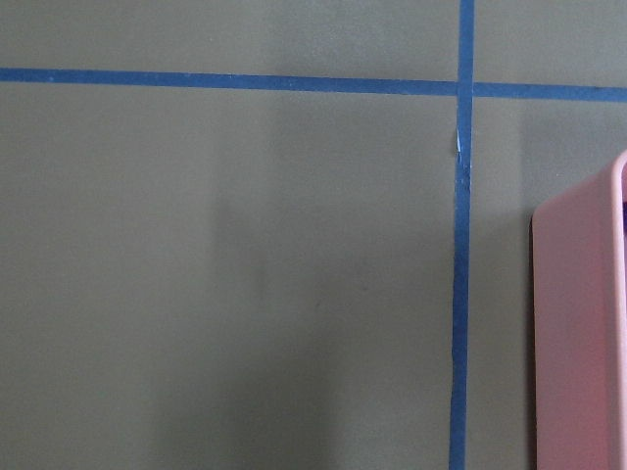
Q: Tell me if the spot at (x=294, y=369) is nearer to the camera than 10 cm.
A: no
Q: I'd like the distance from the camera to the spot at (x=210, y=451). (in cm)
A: 28.9 cm
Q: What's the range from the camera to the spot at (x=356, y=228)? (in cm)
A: 29.9 cm
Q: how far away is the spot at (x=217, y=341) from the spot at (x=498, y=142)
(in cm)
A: 22.6 cm
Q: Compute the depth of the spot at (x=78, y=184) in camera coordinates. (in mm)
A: 307 mm
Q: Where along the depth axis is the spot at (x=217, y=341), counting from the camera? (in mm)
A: 295 mm
